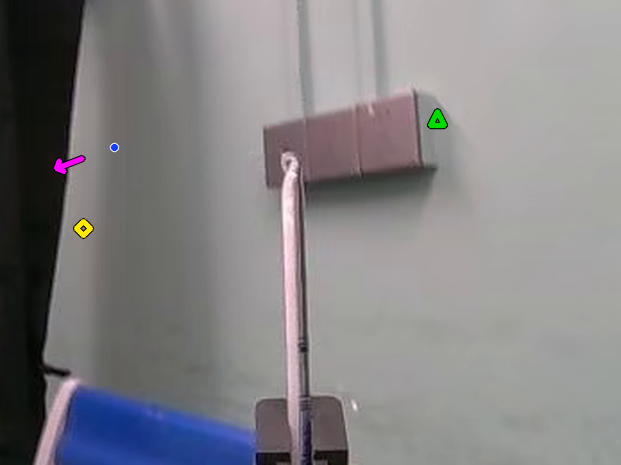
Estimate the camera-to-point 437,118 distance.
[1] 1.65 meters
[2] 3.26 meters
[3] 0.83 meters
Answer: 3
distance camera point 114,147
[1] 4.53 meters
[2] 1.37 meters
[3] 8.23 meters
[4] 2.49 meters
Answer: 2
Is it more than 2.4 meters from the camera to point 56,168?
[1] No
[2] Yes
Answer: 1
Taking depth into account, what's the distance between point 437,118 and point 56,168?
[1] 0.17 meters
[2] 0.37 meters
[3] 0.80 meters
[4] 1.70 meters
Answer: 3
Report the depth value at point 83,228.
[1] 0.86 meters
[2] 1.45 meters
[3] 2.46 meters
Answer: 2
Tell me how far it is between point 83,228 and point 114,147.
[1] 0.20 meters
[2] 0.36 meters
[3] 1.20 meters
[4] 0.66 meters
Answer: 1
